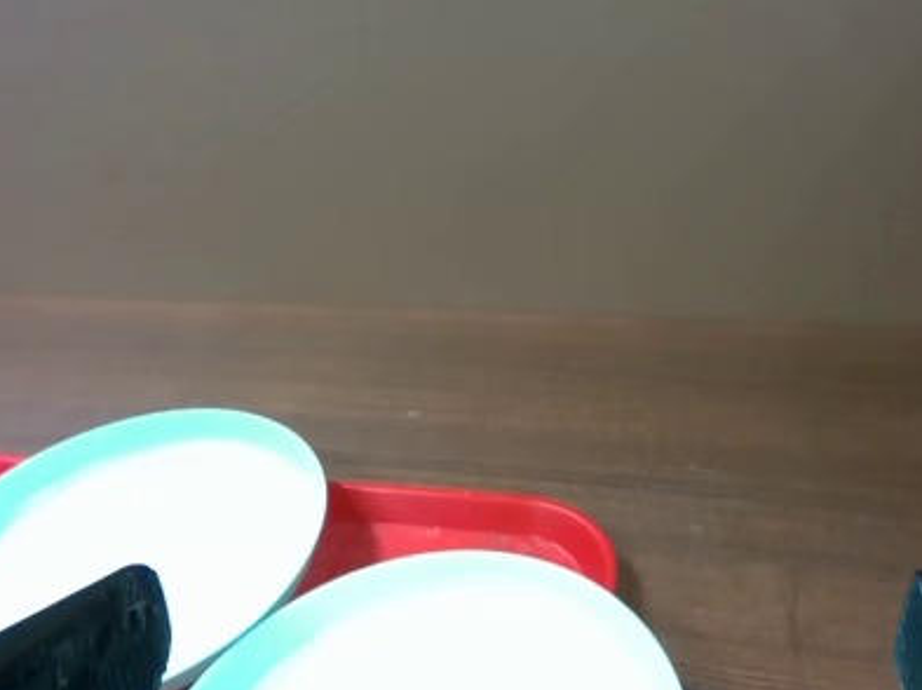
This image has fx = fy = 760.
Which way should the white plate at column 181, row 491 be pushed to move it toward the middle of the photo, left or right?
right
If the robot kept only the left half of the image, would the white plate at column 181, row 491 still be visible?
yes
